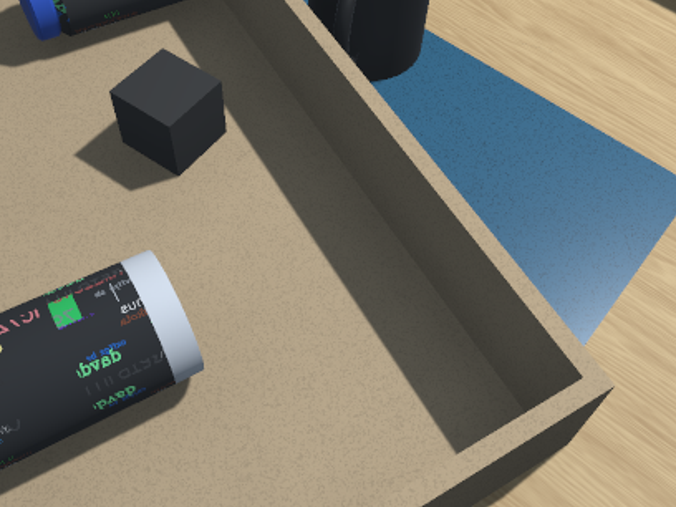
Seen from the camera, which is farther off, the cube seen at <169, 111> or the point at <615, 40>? Of the cube seen at <169, 111> and the point at <615, 40>, the more distant from the viewpoint is the point at <615, 40>.
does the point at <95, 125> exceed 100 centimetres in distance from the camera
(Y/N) N
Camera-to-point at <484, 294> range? The scene depth at the point at <484, 294> is 40.0 centimetres.
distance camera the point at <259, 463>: The depth of the point at <259, 463> is 39.6 centimetres.
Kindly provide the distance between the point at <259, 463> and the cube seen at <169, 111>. Taking depth into account, the point at <259, 463> and the cube seen at <169, 111> are 20.0 centimetres apart.
